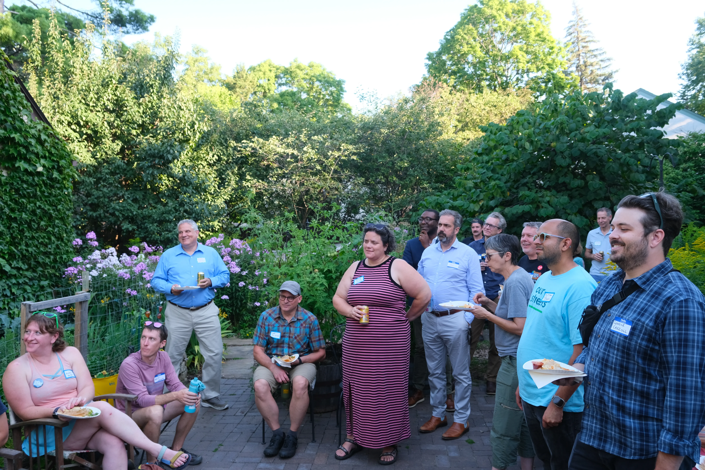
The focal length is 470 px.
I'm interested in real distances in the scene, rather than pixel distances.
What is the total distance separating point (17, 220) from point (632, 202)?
678 cm

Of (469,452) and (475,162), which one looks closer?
(469,452)

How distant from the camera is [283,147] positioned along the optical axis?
578 inches

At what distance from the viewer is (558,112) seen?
711 cm

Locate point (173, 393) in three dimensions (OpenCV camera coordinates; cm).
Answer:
(-140, 124, 371)

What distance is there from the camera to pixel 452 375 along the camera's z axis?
4.24 metres

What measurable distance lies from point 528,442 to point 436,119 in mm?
14138

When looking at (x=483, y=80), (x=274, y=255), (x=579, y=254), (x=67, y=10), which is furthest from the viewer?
(x=483, y=80)

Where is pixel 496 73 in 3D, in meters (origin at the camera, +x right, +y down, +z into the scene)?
(9.46, -10.65, 31.03)

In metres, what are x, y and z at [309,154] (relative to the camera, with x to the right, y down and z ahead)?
(-1.32, -2.48, 14.56)

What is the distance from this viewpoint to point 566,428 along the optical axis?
246 cm

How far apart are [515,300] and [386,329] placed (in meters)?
1.02

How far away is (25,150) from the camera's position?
6102 mm

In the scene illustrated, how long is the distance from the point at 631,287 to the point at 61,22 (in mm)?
20234

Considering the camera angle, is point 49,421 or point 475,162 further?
point 475,162

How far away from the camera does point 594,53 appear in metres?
39.5

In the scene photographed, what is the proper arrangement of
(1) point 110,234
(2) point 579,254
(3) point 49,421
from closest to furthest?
1. (3) point 49,421
2. (2) point 579,254
3. (1) point 110,234

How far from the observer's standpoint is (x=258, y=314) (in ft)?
25.2

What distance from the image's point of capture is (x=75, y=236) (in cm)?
785

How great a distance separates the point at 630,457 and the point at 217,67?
4190 centimetres

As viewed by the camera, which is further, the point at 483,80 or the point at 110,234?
the point at 483,80

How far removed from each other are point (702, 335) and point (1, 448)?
3.67 m

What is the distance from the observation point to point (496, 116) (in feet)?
73.8
